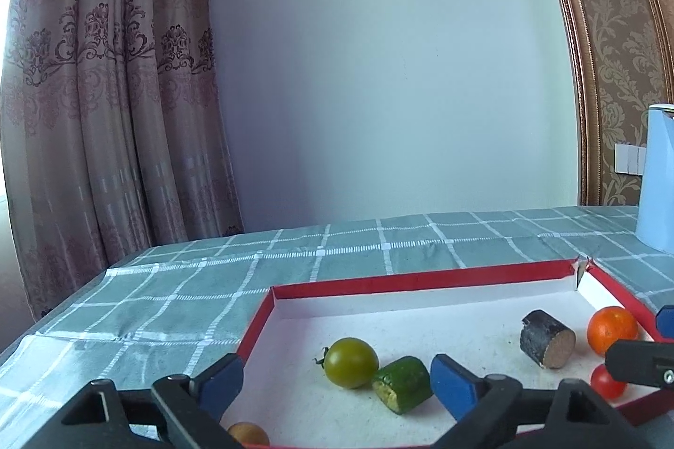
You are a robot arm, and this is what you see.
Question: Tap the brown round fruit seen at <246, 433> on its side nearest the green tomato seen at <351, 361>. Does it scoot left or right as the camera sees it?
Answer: Left.

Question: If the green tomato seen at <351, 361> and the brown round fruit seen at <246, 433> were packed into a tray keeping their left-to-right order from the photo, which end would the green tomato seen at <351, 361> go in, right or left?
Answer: Right.

